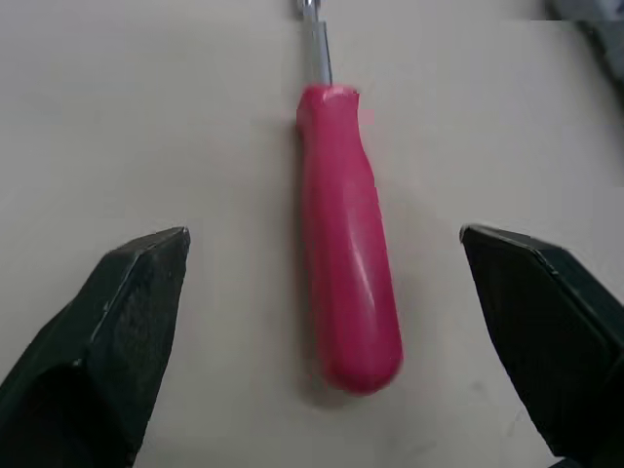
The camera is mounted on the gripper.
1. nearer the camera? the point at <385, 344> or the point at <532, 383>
the point at <532, 383>
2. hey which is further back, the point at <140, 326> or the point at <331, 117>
the point at <331, 117>
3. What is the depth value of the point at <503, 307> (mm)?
78 mm
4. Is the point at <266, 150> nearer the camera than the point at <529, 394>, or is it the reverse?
the point at <529, 394>
